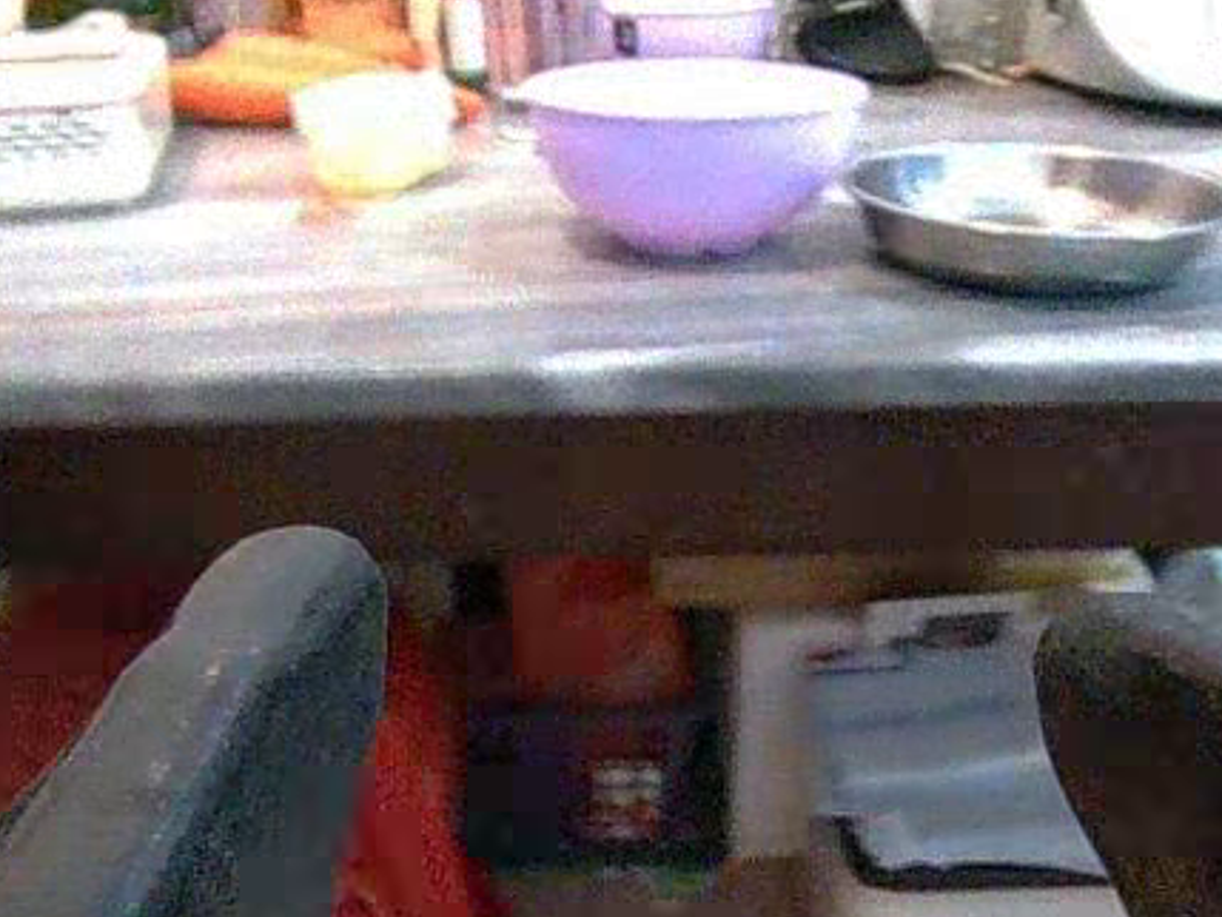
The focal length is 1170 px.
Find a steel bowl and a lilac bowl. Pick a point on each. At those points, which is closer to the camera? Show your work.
Steel bowl: pixel (1115, 203), depth ≈ 49.9 cm
Lilac bowl: pixel (690, 155), depth ≈ 42.8 cm
Compare the depths: 42.8 < 49.9
Closer: lilac bowl
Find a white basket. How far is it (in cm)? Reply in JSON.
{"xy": [52, 123], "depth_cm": 51.5}
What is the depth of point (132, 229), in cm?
52.3
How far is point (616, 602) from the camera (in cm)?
99.5
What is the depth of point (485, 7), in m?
0.63
